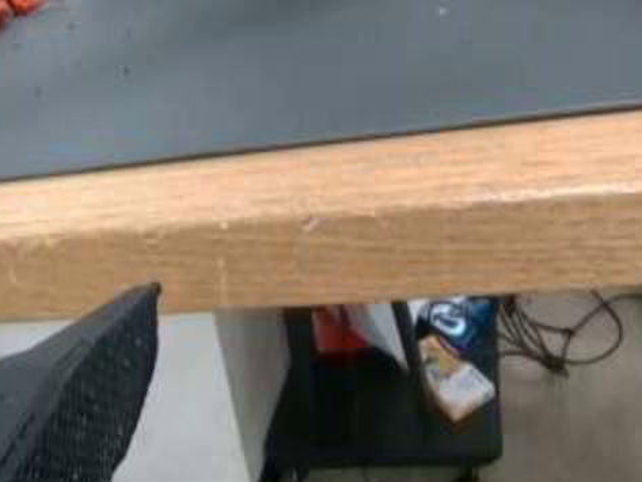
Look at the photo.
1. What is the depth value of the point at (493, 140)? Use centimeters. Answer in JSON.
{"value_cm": 19.6}
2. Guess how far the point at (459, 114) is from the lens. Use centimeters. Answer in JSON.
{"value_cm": 21.2}
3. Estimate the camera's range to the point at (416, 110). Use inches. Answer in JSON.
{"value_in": 8.8}
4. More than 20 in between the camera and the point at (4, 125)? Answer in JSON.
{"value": false}
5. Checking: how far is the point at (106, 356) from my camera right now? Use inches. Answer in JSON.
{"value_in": 4.0}
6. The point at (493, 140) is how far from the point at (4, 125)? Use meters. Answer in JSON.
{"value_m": 0.216}
